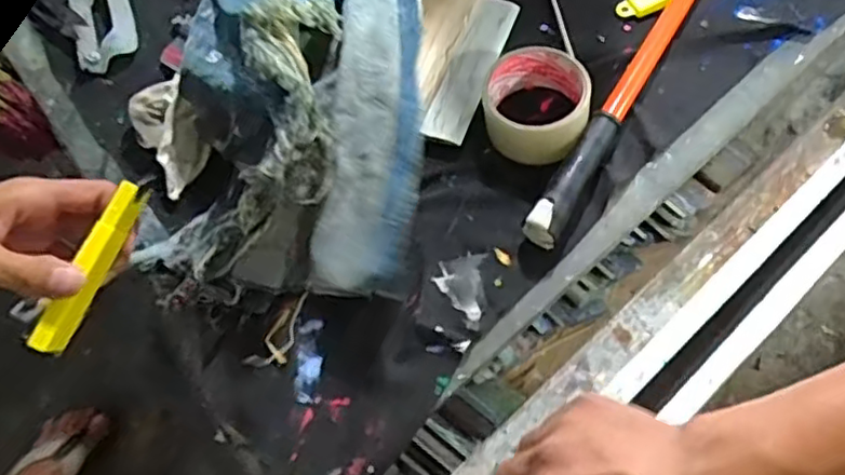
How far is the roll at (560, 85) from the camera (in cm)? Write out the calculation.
Endpoints: (535, 45), (535, 167)
True size ≈ 10.1 cm
Size in pixels = 167 - 45 = 122 px
Focal length ≈ 700 px
Distance from the camera = focal length · true size / size in pixels = 700 · 10.1 / 122 = 58.0 cm
